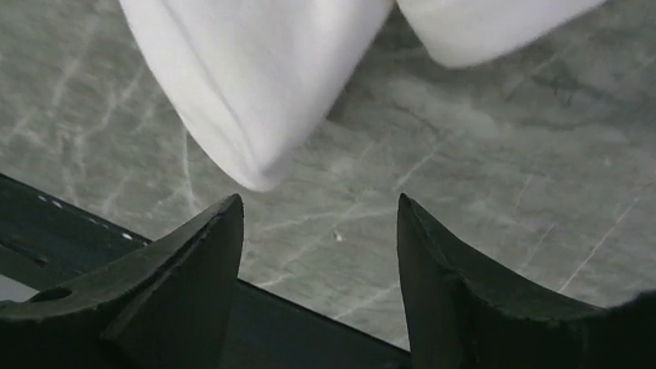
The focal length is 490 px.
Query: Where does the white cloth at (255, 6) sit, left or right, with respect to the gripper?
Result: left
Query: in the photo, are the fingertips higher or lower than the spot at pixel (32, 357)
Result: higher
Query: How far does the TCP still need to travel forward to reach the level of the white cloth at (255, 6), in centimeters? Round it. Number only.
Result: 3
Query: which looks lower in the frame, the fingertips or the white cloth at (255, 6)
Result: the fingertips
